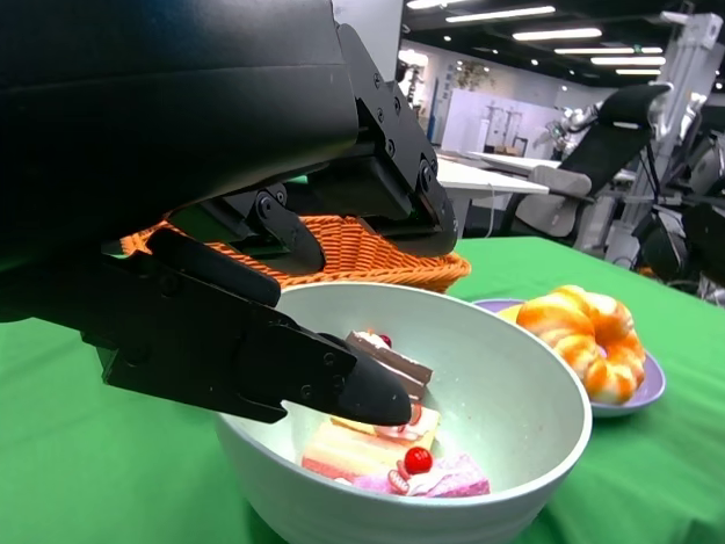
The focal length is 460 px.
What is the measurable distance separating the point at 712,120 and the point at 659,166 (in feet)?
1.625

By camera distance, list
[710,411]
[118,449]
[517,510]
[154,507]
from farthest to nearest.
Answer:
[710,411] > [118,449] > [154,507] > [517,510]

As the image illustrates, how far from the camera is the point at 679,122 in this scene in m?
2.185

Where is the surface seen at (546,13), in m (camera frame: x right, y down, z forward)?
(1.991, -2.793, 4.864)

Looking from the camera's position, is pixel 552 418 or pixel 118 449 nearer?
pixel 552 418

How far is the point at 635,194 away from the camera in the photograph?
2.318 metres

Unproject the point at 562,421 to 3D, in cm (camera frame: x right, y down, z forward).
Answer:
(10.5, 7.8, 23.6)

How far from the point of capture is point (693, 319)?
1.947ft

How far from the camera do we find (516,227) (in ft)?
6.159

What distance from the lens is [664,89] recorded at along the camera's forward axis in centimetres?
178.0

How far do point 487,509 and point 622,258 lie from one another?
2.674 metres

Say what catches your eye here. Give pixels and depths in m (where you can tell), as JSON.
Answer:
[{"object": "bowl", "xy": [512, 401], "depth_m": 0.282}, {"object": "cakes", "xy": [384, 430]}]

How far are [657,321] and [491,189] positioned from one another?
0.834m

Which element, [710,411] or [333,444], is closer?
[333,444]

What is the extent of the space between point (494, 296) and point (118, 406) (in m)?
0.441

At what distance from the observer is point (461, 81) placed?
5.303 metres

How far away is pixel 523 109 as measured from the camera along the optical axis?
17.858ft

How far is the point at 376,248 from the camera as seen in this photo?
1.741 ft
